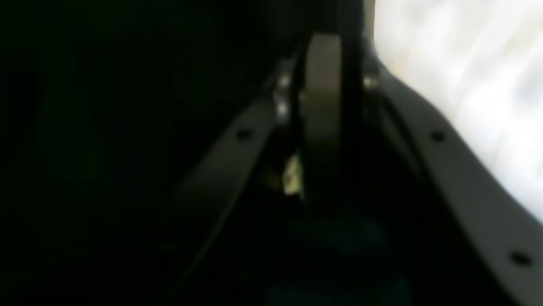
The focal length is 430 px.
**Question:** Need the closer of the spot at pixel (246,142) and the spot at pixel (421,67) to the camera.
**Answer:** the spot at pixel (246,142)

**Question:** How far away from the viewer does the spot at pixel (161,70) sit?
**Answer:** around 0.166m

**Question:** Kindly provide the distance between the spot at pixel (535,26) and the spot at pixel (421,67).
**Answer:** around 0.048m

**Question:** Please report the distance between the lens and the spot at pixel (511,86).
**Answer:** around 0.161m

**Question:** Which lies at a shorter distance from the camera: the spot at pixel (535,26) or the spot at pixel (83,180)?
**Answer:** the spot at pixel (535,26)

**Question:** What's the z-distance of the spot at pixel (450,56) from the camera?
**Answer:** around 0.162m

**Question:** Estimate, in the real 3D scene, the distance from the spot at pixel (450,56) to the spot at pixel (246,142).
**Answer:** around 0.116m

